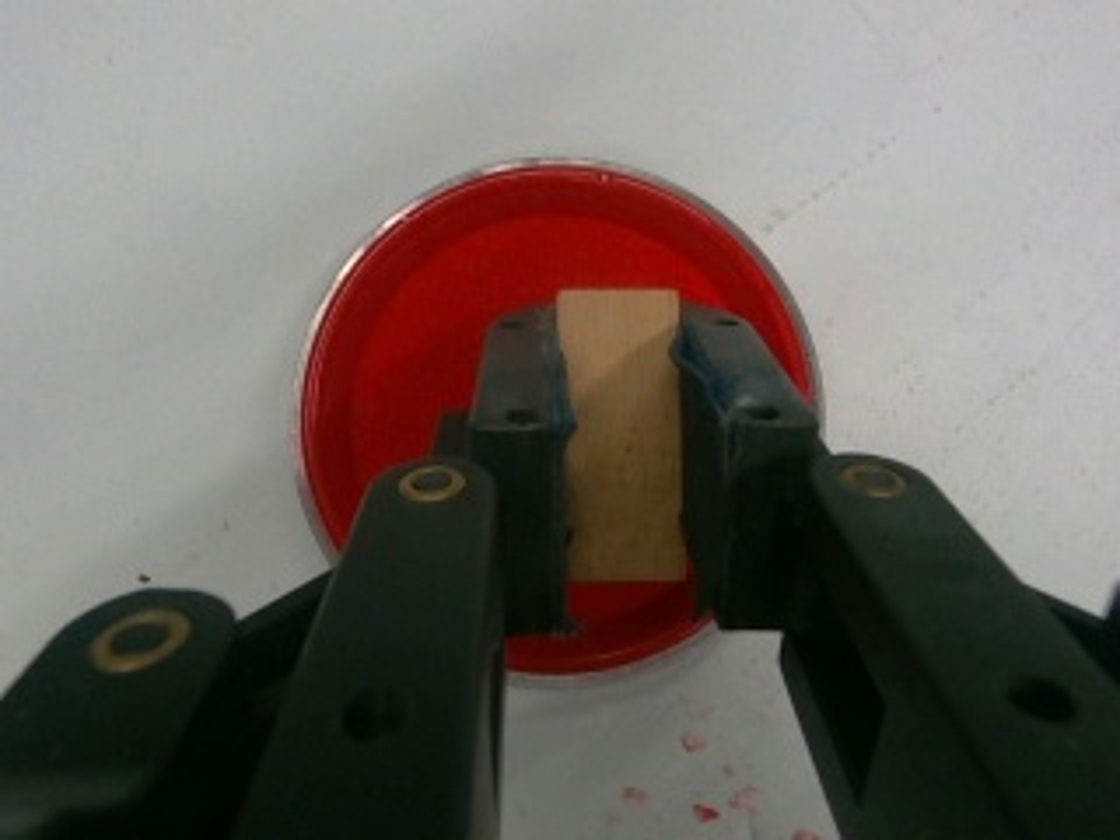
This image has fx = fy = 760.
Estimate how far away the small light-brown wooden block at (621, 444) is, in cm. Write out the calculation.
Actual size ~ 3.9 cm
Edge pixels: (617, 290), (625, 577)
Size in pixels = sqrt((625 - 617)**2 + (577 - 290)**2) = 287 px
Distance = focal length * actual size / size in pixels = 760 * 3.9 / 287 = 10.3 cm
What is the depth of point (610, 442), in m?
0.102
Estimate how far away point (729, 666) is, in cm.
12.4
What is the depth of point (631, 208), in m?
0.117
